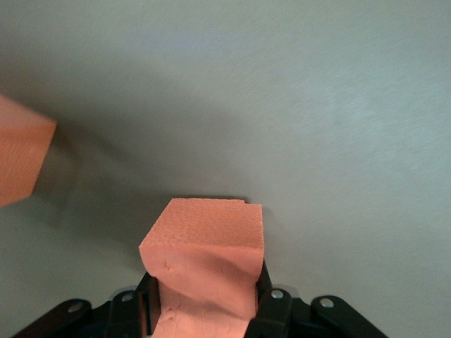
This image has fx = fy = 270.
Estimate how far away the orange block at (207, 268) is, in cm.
12.7
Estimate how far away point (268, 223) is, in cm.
18.6
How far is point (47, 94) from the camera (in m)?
0.179
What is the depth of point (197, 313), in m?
0.135
